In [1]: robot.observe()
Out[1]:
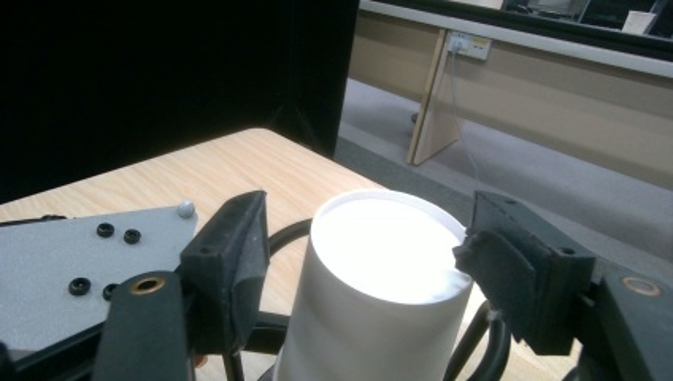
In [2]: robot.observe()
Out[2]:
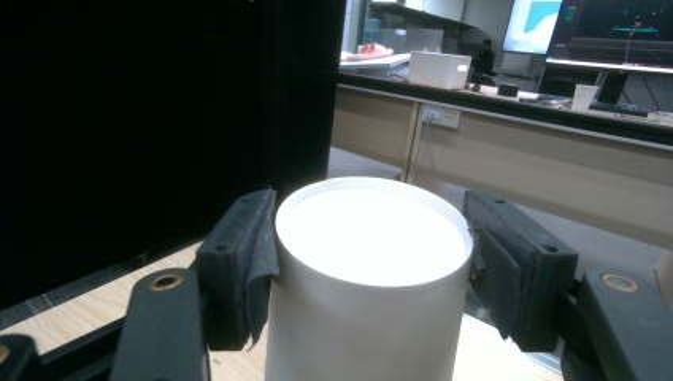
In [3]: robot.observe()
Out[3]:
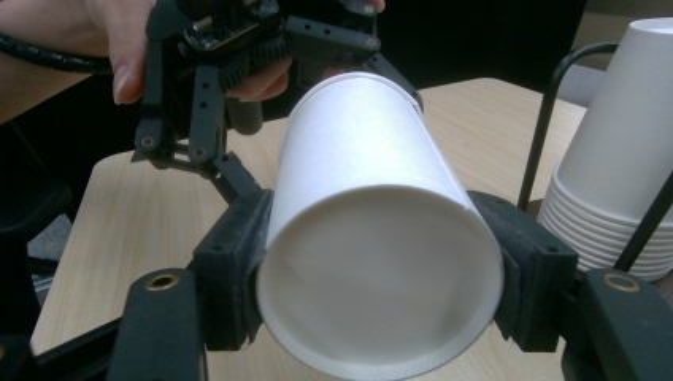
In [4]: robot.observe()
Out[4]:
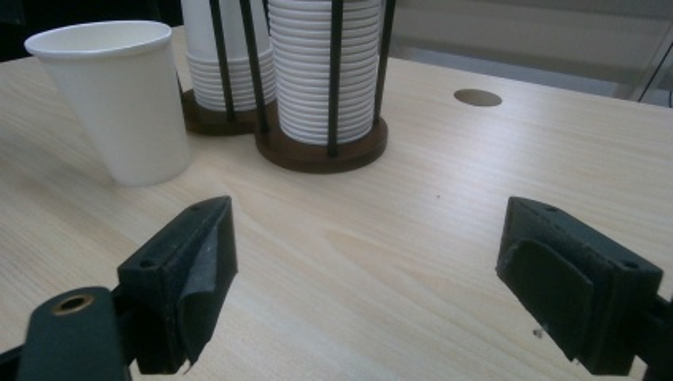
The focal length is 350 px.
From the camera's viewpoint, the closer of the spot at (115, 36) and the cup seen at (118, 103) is the cup seen at (118, 103).
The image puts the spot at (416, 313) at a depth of 15.4 centimeters.
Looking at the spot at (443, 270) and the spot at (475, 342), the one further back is the spot at (443, 270).
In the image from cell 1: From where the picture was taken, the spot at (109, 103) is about 86.7 centimeters away.
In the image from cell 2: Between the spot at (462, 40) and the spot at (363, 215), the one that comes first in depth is the spot at (363, 215).
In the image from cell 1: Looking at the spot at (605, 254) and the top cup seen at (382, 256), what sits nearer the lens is the top cup seen at (382, 256).
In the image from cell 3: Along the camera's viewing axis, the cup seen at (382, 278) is 7.1 centimeters out.
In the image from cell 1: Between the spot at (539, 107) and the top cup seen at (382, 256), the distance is 152.8 centimeters.
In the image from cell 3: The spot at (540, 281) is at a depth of 6.8 centimeters.
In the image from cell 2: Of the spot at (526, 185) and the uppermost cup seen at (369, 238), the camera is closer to the uppermost cup seen at (369, 238).
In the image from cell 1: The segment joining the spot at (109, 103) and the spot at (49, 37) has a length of 18.2 centimeters.
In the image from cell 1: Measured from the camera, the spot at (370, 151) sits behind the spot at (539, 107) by 58.2 centimeters.
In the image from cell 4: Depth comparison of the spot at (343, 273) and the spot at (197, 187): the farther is the spot at (197, 187).
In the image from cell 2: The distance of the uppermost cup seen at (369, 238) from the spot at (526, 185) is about 158.0 centimeters.
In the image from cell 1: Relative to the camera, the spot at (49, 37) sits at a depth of 71.9 centimeters.
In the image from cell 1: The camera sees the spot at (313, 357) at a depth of 11.8 centimeters.
